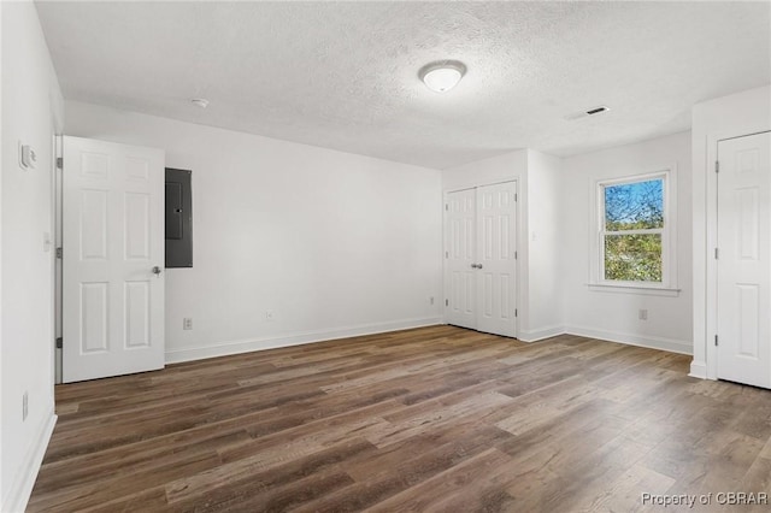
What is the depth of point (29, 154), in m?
1.878
